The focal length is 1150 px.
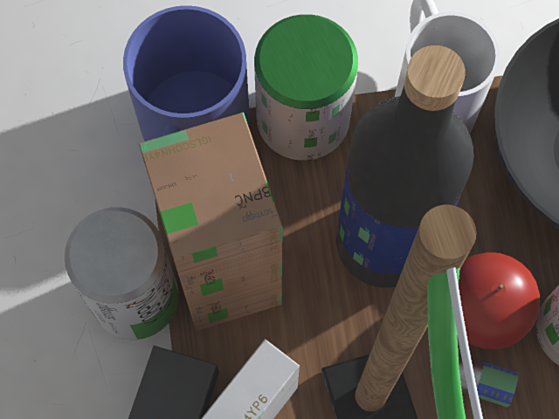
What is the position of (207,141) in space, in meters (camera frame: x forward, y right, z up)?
(0.699, -0.044, 0.041)

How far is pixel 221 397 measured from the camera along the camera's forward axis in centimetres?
75.6

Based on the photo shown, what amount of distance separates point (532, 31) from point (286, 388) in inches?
14.59

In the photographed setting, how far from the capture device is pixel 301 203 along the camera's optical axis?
893 mm

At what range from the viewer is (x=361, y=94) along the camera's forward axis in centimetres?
92.2

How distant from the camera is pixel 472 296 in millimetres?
807

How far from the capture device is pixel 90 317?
86.6 centimetres

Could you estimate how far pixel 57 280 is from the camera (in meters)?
0.875

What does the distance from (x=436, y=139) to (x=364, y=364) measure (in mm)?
244

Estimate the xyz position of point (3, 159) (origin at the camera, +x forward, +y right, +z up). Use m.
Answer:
(0.906, -0.218, 0.040)

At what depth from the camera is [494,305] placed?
802 millimetres

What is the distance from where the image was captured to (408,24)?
3.098ft

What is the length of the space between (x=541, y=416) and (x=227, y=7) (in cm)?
41.0

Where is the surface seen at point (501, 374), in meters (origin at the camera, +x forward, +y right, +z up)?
(0.826, 0.160, -0.119)

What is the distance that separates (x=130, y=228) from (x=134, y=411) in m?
0.139

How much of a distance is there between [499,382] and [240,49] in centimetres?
30.2

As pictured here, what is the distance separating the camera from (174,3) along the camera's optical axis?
37.41 inches

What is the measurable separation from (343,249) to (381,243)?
0.080 metres
